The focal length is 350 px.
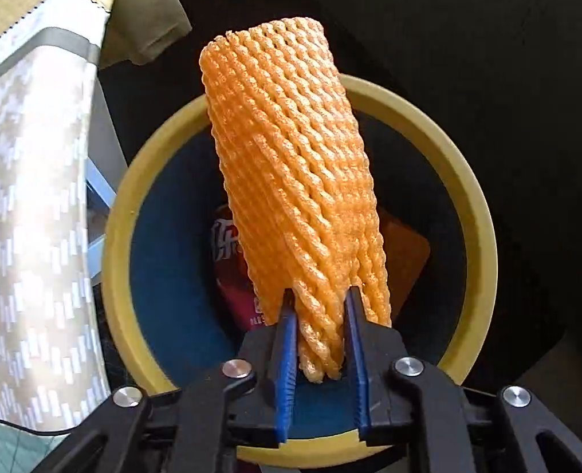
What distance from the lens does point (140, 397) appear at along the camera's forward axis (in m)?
0.067

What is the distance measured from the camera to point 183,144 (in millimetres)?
216

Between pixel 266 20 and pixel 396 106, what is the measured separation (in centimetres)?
98.6

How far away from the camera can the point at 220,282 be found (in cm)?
28.9

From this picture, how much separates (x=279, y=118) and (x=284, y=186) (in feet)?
0.078

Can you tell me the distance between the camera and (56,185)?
19.8 centimetres

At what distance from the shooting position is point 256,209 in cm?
11.7

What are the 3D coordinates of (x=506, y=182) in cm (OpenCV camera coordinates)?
(42.6, -10.4, 60.2)

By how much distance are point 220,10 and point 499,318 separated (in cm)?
125.7

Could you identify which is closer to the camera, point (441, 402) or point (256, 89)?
point (441, 402)

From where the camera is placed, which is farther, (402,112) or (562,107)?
(562,107)

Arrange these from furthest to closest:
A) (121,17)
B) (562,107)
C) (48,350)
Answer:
(121,17), (562,107), (48,350)

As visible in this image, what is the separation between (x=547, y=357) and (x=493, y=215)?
41.1 centimetres

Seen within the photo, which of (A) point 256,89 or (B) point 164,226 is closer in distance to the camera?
(A) point 256,89

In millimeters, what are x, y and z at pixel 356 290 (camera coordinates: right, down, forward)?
(20, 17, 110)

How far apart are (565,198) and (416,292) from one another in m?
0.409

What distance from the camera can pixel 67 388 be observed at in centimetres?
17.1

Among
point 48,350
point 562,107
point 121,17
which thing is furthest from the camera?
point 121,17

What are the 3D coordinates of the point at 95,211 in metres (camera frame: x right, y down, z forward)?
(-0.263, -0.030, 0.423)

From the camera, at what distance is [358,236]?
11.8 cm

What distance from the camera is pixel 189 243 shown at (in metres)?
0.273

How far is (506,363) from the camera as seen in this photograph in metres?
0.714

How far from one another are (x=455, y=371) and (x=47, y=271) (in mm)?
240
